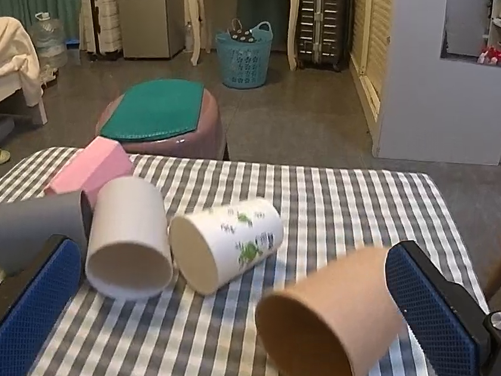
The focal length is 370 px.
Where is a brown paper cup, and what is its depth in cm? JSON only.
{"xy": [336, 328], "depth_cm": 17.0}
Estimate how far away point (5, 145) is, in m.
1.57
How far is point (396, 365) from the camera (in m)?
0.21
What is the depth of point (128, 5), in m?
2.55
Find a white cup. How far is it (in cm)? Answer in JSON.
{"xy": [220, 242], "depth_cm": 26.8}
